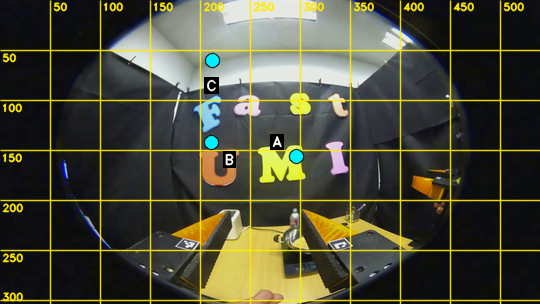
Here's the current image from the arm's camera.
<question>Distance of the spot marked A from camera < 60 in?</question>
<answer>Yes.</answer>
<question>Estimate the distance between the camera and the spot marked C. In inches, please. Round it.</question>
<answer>Around 74 in.</answer>
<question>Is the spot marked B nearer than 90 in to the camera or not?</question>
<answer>Yes.</answer>
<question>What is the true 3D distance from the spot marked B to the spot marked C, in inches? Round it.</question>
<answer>Around 90 in.</answer>
